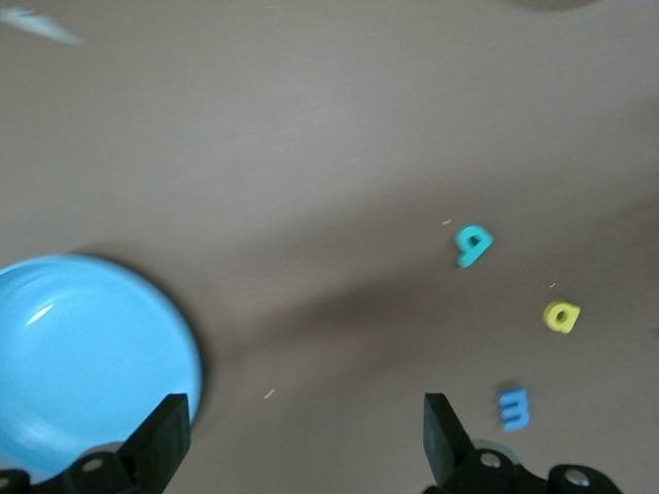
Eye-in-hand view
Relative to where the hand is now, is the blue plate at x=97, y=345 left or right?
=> Left, as far as I can tell.
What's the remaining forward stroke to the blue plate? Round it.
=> Approximately 17 cm.
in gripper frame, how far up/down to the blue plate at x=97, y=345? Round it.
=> It's 3 cm down in the gripper's frame.
